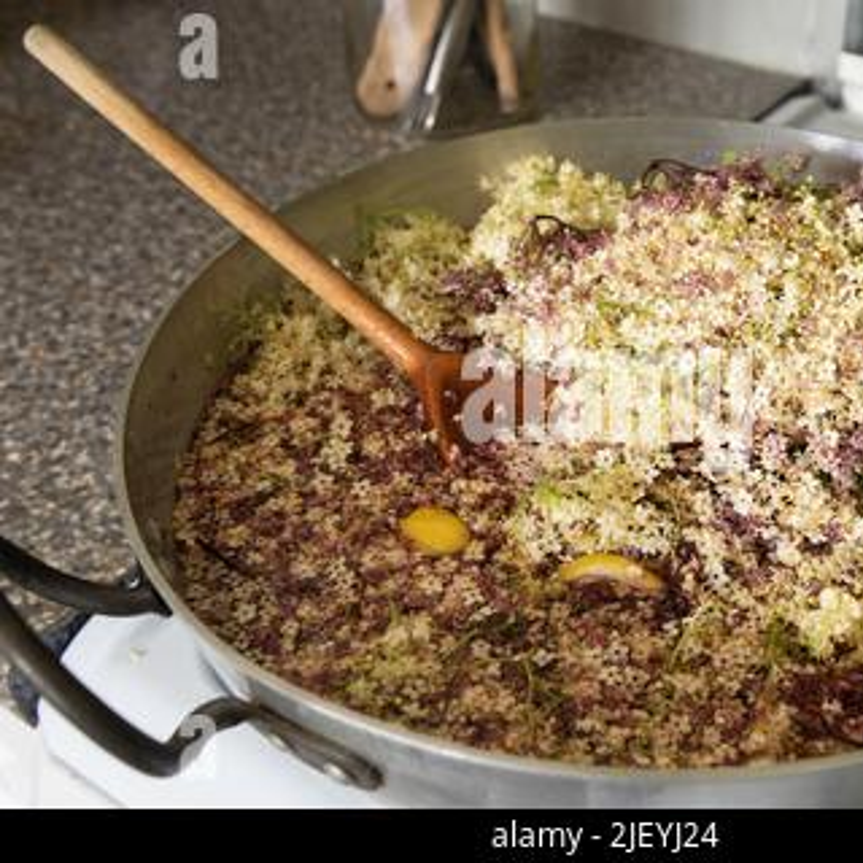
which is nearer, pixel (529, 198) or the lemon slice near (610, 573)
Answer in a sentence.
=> Of the two, pixel (529, 198) and the lemon slice near (610, 573), the one nearest the camera is the lemon slice near (610, 573).
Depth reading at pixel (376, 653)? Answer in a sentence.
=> Relative to the camera, pixel (376, 653) sits at a depth of 0.875m.
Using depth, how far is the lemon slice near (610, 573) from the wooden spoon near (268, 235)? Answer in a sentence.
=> Between the lemon slice near (610, 573) and the wooden spoon near (268, 235), the distance is 0.234m.
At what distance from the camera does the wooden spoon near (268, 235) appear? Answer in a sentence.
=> Relative to the camera, the wooden spoon near (268, 235) sits at a depth of 0.953m.
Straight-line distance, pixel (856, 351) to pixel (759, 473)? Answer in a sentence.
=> Taking depth into account, pixel (856, 351) and pixel (759, 473) are 0.073m apart.
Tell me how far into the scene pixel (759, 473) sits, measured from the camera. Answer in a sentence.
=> The depth of pixel (759, 473) is 0.941m.
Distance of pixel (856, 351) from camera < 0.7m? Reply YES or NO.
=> NO
